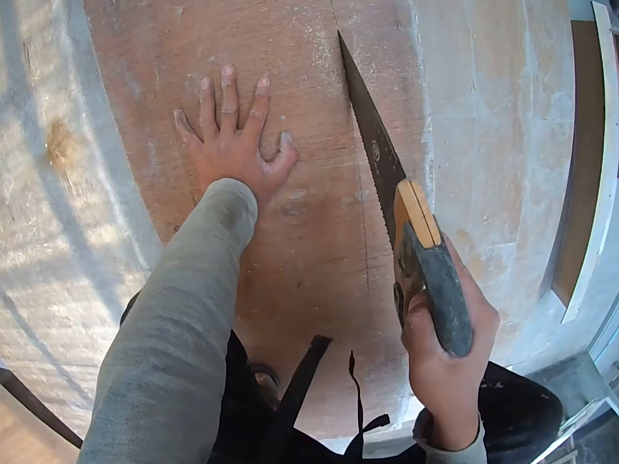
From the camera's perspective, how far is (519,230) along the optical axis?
2.068ft

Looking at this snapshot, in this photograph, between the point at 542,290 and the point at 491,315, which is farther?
the point at 542,290

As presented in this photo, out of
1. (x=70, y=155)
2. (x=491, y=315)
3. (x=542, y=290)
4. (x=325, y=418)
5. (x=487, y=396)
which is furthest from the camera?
(x=542, y=290)

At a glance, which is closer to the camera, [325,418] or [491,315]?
[491,315]

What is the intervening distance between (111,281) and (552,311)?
148.8 centimetres

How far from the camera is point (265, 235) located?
437mm

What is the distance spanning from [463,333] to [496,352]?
91.3 cm

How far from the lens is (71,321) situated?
0.54 m

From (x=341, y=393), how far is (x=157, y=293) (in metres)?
0.57

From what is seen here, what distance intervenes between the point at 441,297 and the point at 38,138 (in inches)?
22.23

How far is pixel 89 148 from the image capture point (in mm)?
361

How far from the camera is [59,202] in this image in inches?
15.59

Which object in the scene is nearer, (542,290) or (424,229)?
(424,229)

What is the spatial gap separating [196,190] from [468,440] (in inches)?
16.61

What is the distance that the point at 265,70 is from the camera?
1.058 feet

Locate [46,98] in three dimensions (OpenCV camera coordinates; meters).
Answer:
(-0.384, -0.210, 0.309)

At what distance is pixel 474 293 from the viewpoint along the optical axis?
0.20 meters

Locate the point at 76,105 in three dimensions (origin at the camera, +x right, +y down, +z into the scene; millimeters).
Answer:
(-322, -187, 323)

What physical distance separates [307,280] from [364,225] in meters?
0.12

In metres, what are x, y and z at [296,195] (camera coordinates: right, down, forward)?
(-0.017, -0.048, 0.407)

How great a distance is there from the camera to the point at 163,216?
16.08 inches

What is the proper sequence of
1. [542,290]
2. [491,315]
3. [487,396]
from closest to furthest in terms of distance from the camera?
1. [491,315]
2. [487,396]
3. [542,290]

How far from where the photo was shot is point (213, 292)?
23.6cm
